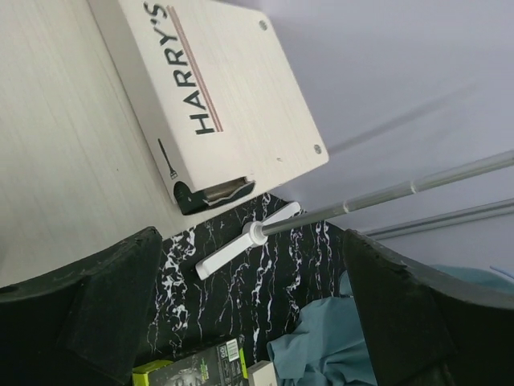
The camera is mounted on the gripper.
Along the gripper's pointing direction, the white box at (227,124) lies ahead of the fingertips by 4.1 inches.
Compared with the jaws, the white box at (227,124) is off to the left.
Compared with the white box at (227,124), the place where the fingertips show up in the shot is lower.
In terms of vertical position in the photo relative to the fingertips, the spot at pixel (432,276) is further down.
